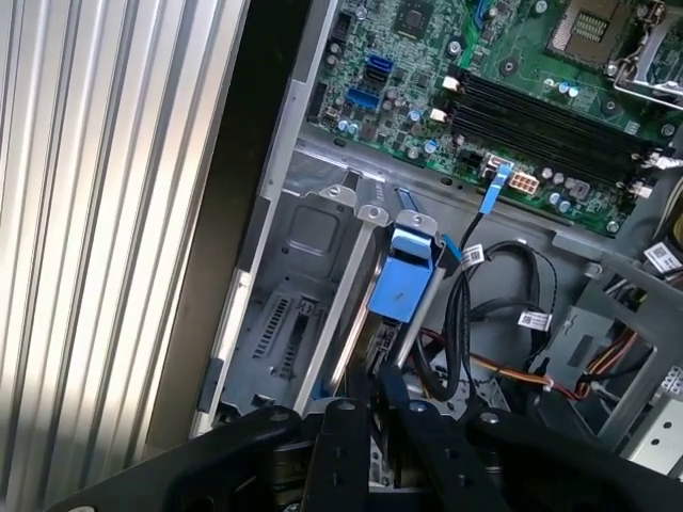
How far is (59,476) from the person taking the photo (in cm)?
45.7

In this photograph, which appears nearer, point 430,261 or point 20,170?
point 430,261

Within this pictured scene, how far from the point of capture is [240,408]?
0.708 feet

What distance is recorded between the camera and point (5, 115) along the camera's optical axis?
342mm

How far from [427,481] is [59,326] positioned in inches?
16.83

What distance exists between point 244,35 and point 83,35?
257 mm

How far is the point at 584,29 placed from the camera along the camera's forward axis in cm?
27.6

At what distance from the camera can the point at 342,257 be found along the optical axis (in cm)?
35.4

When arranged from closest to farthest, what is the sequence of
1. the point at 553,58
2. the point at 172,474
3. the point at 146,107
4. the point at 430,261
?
the point at 172,474, the point at 430,261, the point at 553,58, the point at 146,107

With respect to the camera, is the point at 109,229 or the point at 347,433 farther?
the point at 109,229

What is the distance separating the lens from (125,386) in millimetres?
412

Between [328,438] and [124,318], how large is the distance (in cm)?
35.7

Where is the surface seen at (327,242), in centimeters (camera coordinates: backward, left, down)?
(-35.1, 1.2, -1.5)

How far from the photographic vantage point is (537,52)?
283mm

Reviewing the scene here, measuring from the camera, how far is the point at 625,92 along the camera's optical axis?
0.919ft

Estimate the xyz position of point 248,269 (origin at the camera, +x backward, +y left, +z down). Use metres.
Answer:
(-0.178, 0.040, 0.004)

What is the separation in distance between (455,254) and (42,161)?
34.4 centimetres
